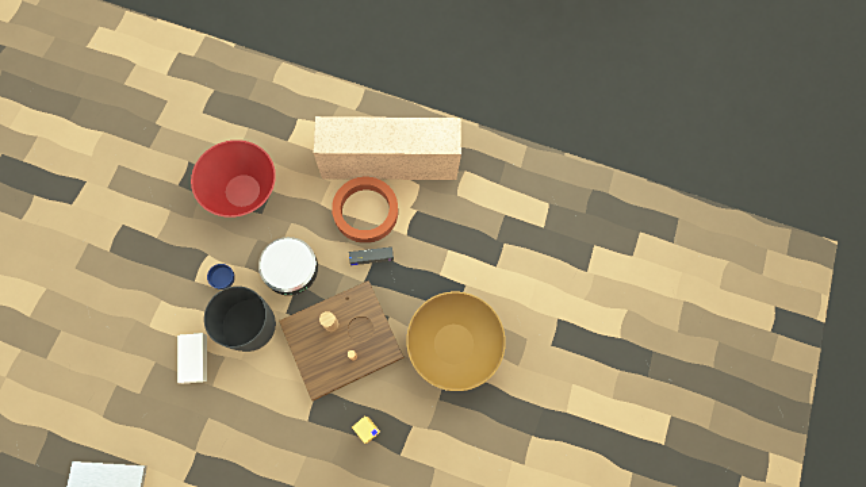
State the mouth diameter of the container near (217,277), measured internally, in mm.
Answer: 36 millimeters
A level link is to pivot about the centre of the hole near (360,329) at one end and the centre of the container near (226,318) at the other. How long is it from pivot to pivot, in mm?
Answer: 168 millimeters
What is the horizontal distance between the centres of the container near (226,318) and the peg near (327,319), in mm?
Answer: 124 millimeters
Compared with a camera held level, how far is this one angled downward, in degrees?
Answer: 73°
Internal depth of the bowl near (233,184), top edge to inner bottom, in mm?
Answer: 53 millimeters
